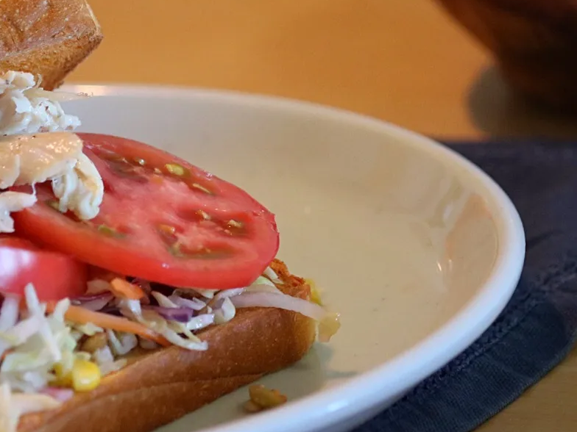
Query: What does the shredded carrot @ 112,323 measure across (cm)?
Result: 0.3 cm
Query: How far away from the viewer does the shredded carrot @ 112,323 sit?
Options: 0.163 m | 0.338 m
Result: 0.338 m
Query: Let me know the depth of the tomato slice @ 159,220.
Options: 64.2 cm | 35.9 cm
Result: 35.9 cm
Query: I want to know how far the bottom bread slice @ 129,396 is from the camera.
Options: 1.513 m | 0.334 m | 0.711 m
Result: 0.334 m
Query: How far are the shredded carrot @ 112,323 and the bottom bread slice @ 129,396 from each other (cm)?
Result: 1.9 cm
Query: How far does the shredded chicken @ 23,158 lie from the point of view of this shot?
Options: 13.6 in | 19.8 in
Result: 13.6 in
